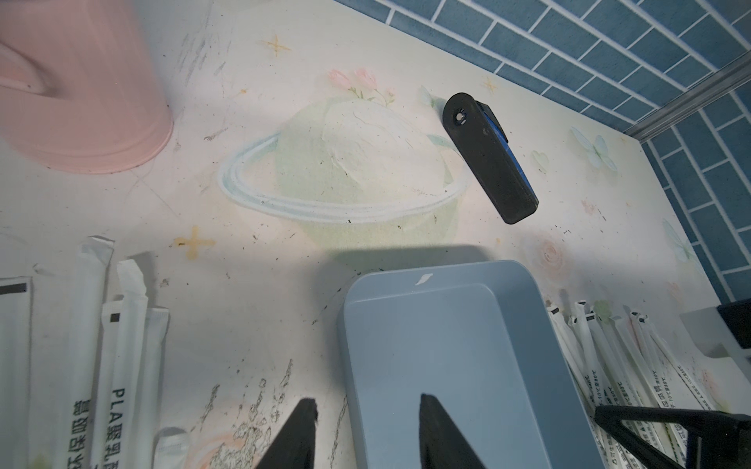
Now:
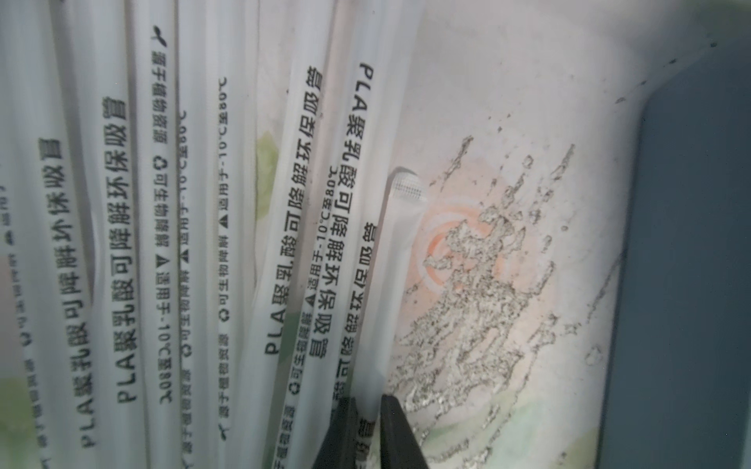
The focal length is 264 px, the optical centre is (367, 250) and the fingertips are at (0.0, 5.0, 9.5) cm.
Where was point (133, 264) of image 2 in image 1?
out of view
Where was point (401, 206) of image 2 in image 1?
[166, 461]
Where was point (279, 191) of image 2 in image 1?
out of view
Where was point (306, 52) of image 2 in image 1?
[74, 392]
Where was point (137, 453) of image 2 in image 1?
out of view
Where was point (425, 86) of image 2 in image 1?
[176, 367]
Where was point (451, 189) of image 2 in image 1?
[208, 426]
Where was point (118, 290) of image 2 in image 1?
out of view
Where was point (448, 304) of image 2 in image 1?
out of view
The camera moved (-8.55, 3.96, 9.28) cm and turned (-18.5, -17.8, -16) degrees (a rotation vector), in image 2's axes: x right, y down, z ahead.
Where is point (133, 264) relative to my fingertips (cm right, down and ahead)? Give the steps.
In image 1: out of view, so can't triangulate
Depth ≈ 8.7 cm
Right of the camera = (x − centre x) × depth ÷ focal length = (133 − 367) × 8.7 ÷ 264 = -7.7 cm
Down from the camera = (y − centre y) × depth ÷ focal length = (264 − 250) × 8.7 ÷ 264 = 0.5 cm
From the fingertips = (right, down, depth) − fingertips = (-7.7, 0.5, 8.7) − (0.0, 5.0, 9.5) = (-7.7, -4.5, -0.8) cm
Between the fingers? no
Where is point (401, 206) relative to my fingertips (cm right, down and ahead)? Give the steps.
In image 1: (166, 461)
Lens distortion: small
With the camera's turn undone = (166, 461) rotated by (18.5, 17.8, 16) degrees = (265, 293)
Parallax in x = 265 − 401 = -136 px
Pixels from centre = 265 − 367 = -102 px
Depth = (focal length × move right − pixels from centre × move ahead) ÷ parallax = (264 × (-8.55) − (-102) × 9.28) ÷ (-136) = (-2257.2 − (-946.56)) ÷ (-136) = -1310.64 ÷ (-136) = 9.6 cm
Right of the camera = (x − centre x) × depth ÷ focal length = (401 − 367) × 9.6 ÷ 264 = 1.2 cm
Down from the camera = (y − centre y) × depth ÷ focal length = (206 − 250) × 9.6 ÷ 264 = -1.6 cm
From the fingertips = (right, down, depth) − fingertips = (1.2, -1.6, 9.6) − (0.0, 5.0, 9.5) = (1.2, -6.6, 0.1) cm
Between the fingers? no
